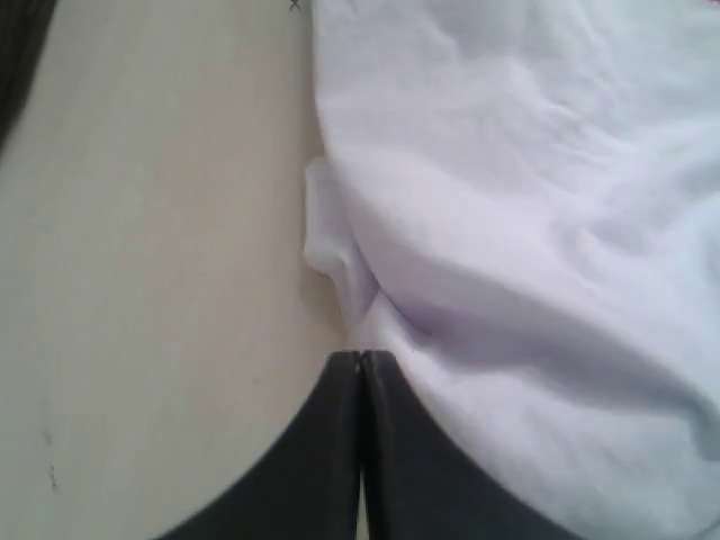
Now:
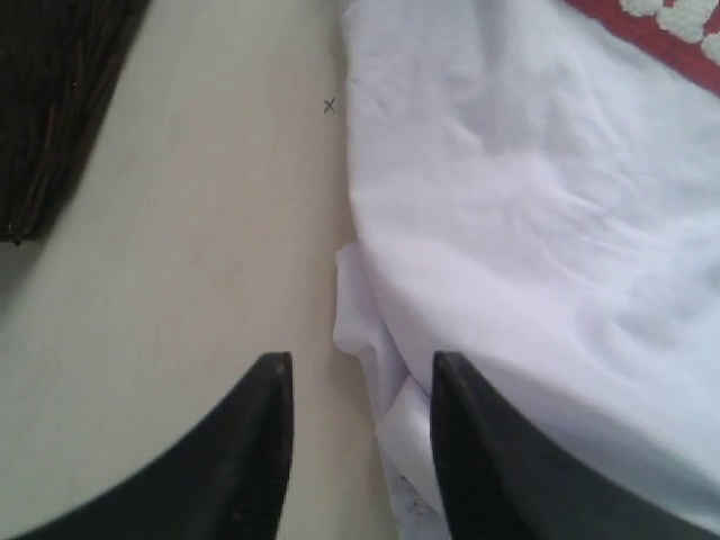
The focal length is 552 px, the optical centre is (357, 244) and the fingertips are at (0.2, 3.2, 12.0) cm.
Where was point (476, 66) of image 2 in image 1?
out of view
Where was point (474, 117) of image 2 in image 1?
[449, 18]
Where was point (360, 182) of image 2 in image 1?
[327, 90]
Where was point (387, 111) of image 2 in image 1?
[357, 10]
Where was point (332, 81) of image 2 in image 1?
out of view
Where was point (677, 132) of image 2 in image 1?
[661, 33]
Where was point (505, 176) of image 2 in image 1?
[481, 82]
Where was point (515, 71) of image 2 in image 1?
out of view
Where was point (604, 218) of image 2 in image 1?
[581, 126]
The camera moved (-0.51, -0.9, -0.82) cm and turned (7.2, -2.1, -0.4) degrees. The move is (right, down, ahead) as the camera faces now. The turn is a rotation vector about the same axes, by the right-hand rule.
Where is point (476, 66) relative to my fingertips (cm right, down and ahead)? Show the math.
Match in image 1: out of view, so can't triangulate
Depth by eye ≈ 29.3 cm
Right of the camera = (x - centre x) × depth / focal length = (476 - 357) × 29.3 / 552 = 6.3 cm
Down from the camera = (y - centre y) × depth / focal length = (66 - 244) × 29.3 / 552 = -9.4 cm
From the fingertips = (right, down, depth) - fingertips = (6.3, -9.4, 29.3) - (0.2, 3.2, 12.0) = (6.1, -12.6, 17.3) cm
Between the fingers? no
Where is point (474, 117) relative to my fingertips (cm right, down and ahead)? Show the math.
Match in image 1: (449, 18)
Lens distortion: small
Without the rotation = (449, 18) rotated by (-7.2, 2.1, 0.4) degrees = (467, 95)
Shift in y = 95 - 117 = -22 px
Pixels from centre = 95 - 244 = -149 px
Depth = (focal length × move down - pixels from centre × move ahead) / shift = (552 × (-0.9) - (-149) × (-0.82)) / (-22) = (-496.8 - 122.18) / (-22) = -618.98 / (-22) = 28.1 cm
Right of the camera = (x - centre x) × depth / focal length = (474 - 357) × 28.1 / 552 = 6.0 cm
Down from the camera = (y - centre y) × depth / focal length = (117 - 244) × 28.1 / 552 = -6.5 cm
From the fingertips = (right, down, depth) - fingertips = (6.0, -6.5, 28.1) - (0.2, 3.2, 12.0) = (5.8, -9.7, 16.1) cm
Between the fingers? no
